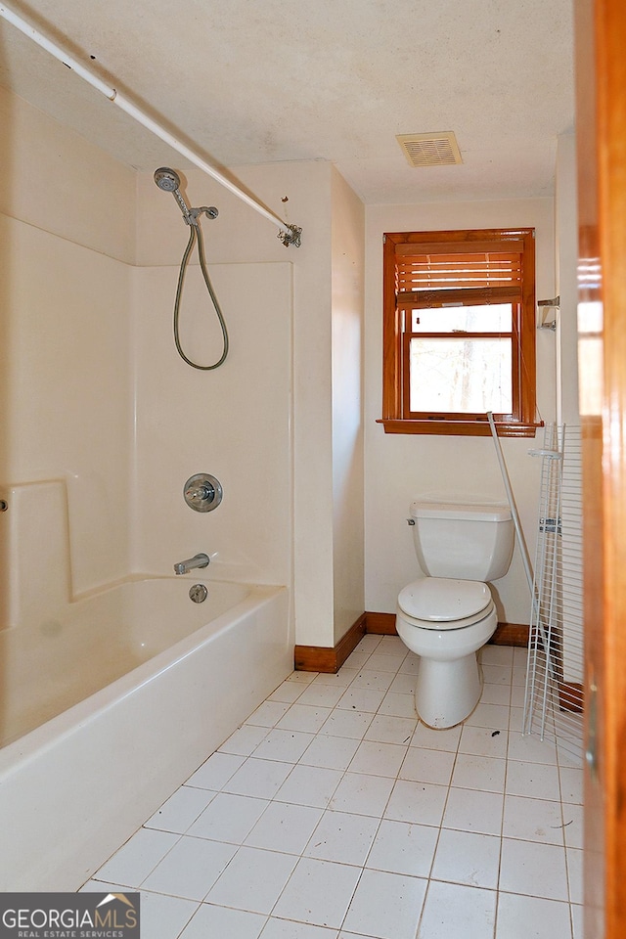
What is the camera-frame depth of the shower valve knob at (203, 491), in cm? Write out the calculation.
Edges: (203, 473), (203, 513)
Physical size across the line of sight ≈ 18.2 cm
Apparent size = 513 − 473 = 40 px
Focal length ≈ 690 px
Distance = focal length × physical size / apparent size = 690 × 18.2 / 40 = 313.9 cm
